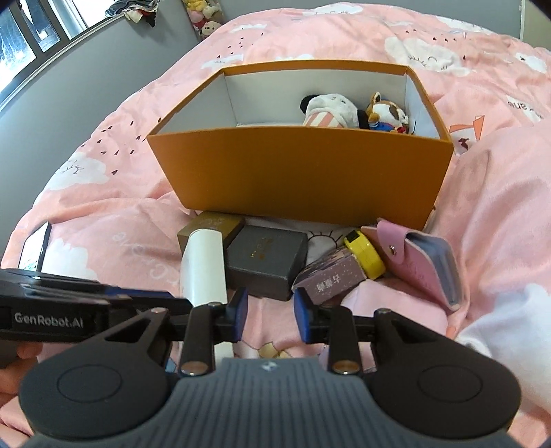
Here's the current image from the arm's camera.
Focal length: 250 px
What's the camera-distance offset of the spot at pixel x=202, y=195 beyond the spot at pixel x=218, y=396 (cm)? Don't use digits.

twenty-four centimetres

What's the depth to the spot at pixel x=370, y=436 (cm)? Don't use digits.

three centimetres

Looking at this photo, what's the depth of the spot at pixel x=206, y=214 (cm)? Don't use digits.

thirty centimetres

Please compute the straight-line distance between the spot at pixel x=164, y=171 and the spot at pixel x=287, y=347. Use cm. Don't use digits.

twenty-two centimetres

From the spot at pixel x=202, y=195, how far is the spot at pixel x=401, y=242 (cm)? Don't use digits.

twenty-one centimetres

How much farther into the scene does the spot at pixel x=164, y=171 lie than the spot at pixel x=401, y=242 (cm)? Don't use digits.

nine centimetres

